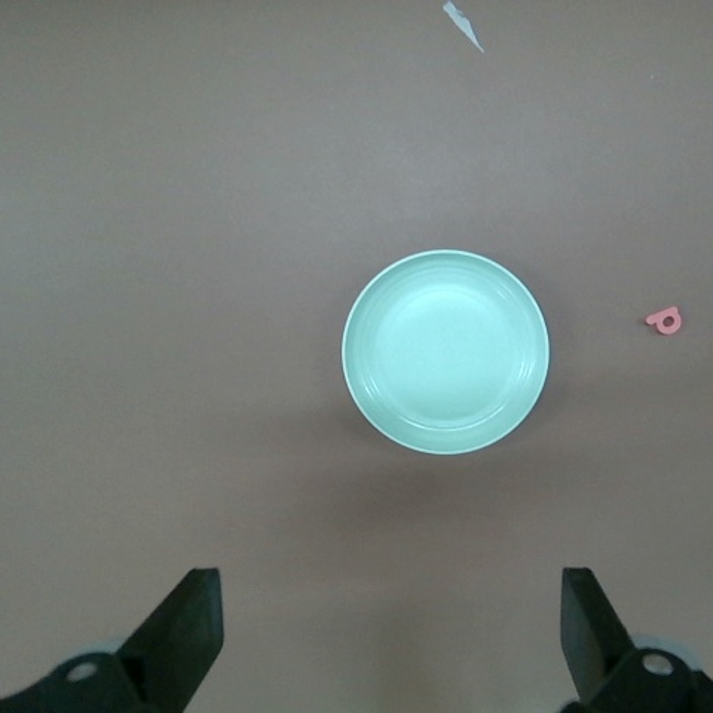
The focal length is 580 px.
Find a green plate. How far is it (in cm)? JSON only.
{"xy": [446, 348], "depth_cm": 57.0}
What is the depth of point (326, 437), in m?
0.59
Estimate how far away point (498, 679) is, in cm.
63.3
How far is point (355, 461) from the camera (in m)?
0.59
